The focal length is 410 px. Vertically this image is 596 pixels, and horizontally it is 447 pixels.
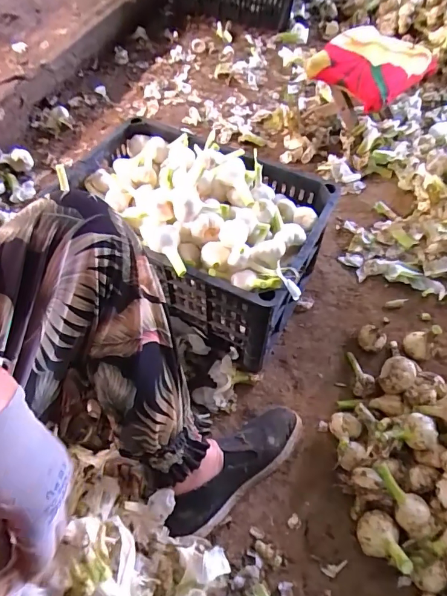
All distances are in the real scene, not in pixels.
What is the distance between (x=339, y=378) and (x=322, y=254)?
0.945ft

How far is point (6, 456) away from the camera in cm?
29.0

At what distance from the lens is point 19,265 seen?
0.393 metres

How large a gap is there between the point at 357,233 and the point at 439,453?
510mm

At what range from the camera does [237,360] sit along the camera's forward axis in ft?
2.393

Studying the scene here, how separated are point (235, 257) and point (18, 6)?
3.848 feet

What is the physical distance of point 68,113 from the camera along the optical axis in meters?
1.089

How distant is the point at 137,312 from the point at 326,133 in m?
0.870

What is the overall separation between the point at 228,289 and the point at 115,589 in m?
0.381

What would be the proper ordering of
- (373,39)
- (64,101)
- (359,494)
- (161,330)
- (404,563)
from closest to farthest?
1. (161,330)
2. (404,563)
3. (359,494)
4. (373,39)
5. (64,101)

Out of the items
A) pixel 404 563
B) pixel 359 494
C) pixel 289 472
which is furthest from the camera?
pixel 289 472

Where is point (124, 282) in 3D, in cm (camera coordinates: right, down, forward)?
(-10.7, -1.7, 44.5)

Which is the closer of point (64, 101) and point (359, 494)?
point (359, 494)

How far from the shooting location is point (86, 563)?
464 mm

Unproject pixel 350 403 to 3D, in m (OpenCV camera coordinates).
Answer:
(0.227, 0.189, 0.732)

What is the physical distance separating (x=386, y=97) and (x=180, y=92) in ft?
1.935

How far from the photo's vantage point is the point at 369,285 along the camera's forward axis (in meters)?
0.892

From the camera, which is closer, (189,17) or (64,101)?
(64,101)

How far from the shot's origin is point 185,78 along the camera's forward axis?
1.222 meters

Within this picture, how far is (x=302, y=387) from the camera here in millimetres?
758

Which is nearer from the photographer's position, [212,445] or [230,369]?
[212,445]

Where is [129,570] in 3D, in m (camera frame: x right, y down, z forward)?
(-0.112, 0.325, 0.487)

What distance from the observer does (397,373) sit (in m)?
0.686
